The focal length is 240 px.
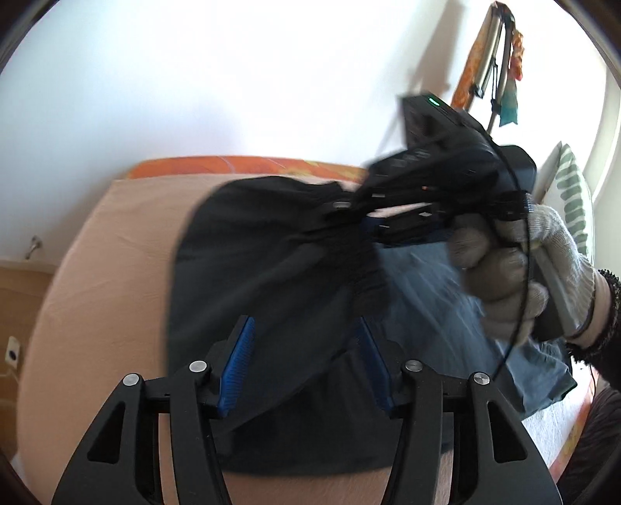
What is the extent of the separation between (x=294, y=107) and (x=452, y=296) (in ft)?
1.214

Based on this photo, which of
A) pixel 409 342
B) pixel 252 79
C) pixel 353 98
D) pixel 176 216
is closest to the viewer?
pixel 409 342

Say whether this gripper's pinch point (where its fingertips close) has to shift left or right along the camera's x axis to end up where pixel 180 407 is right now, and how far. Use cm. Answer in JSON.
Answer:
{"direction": "left", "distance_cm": 3.8}

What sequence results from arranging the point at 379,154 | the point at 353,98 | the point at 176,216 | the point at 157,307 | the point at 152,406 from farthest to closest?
the point at 379,154, the point at 353,98, the point at 176,216, the point at 157,307, the point at 152,406

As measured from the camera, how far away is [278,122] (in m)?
0.360

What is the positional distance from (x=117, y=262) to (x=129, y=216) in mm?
84

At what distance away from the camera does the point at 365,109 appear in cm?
36.3

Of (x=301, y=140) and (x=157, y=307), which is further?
(x=301, y=140)

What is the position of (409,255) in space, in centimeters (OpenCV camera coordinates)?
(12.6, -0.4, 27.3)

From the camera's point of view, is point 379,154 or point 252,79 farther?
point 379,154

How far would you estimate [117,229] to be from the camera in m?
0.212

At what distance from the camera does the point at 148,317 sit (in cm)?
15.3

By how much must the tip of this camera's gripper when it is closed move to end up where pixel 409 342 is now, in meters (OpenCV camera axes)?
(0.090, 0.039, 0.056)

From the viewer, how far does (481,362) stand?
0.591 ft

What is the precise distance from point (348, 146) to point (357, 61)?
0.169 metres

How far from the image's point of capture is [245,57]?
10.36 inches

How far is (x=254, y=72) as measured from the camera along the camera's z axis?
11.27 inches

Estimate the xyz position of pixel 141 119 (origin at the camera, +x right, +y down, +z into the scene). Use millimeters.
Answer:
(-288, -243, 288)

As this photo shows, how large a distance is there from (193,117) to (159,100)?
7.5 cm

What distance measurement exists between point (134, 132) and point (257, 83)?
0.774ft

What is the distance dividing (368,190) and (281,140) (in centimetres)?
32.2

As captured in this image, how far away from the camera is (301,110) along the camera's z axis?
0.351m

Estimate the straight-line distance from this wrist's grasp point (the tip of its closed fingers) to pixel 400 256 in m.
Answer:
0.181

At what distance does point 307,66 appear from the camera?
292 millimetres

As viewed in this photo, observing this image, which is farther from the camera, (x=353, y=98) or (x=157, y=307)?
(x=353, y=98)

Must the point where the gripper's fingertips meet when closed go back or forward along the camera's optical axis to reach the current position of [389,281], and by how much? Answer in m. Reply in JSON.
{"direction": "forward", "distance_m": 0.104}

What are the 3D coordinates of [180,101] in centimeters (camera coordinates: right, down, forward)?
(-20.9, -25.9, 29.1)
